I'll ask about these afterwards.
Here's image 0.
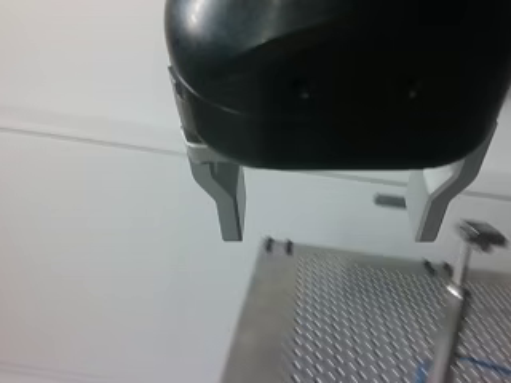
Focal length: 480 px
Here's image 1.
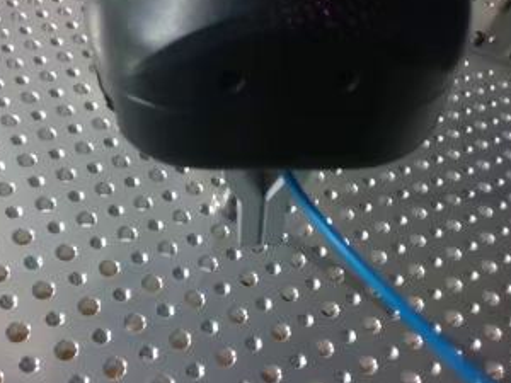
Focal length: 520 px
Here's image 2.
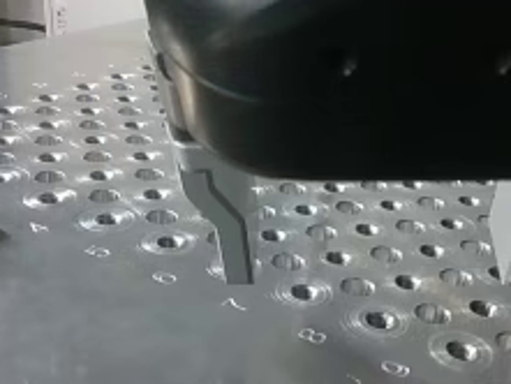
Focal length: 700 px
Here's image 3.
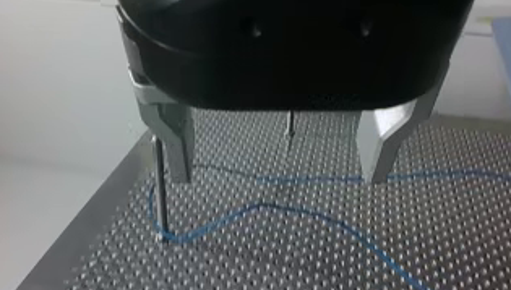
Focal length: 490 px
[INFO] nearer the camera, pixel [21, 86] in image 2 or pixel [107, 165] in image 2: Pixel [107, 165] in image 2
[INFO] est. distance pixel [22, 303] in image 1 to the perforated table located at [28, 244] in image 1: 0.03 m
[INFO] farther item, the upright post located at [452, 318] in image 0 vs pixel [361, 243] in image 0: Pixel [361, 243] in image 0
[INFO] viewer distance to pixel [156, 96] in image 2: 0.29 m
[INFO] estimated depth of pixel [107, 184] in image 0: 1.25 m
